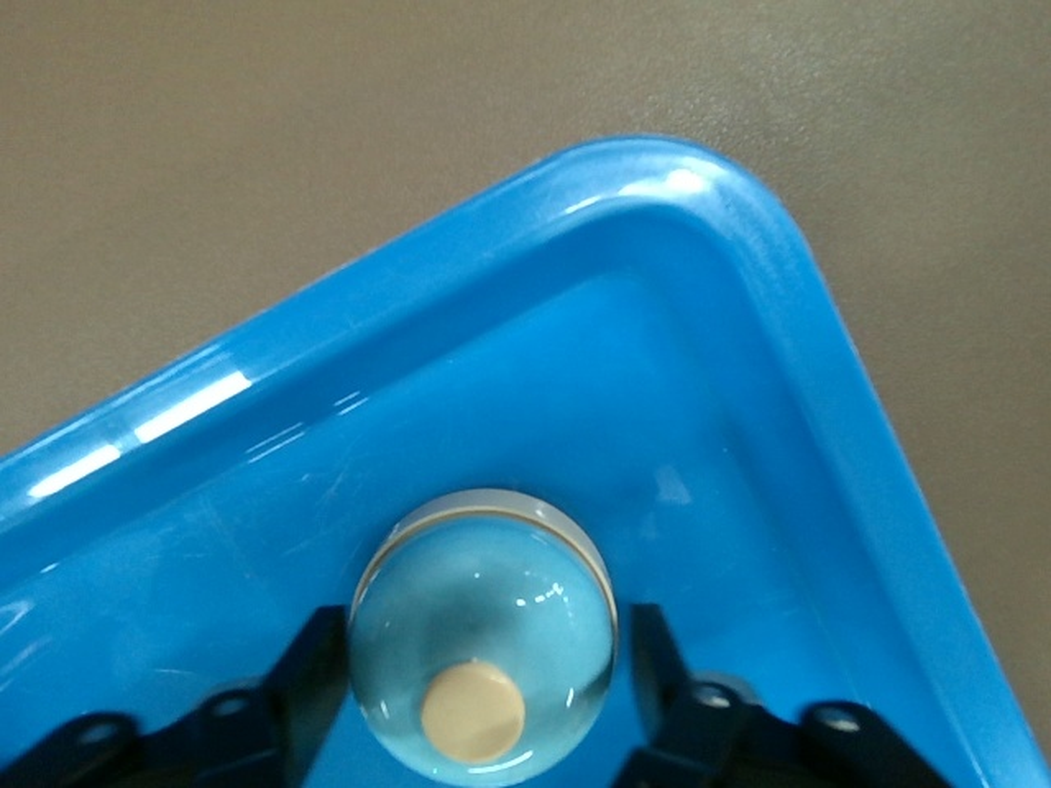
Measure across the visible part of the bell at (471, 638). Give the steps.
Real size ≈ 5.9 cm
Endpoints: (348, 638), (618, 638)
Apparent size = 618 - 348 = 270 px
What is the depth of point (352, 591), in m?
0.163
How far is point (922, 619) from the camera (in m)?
0.131
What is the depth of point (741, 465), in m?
0.156
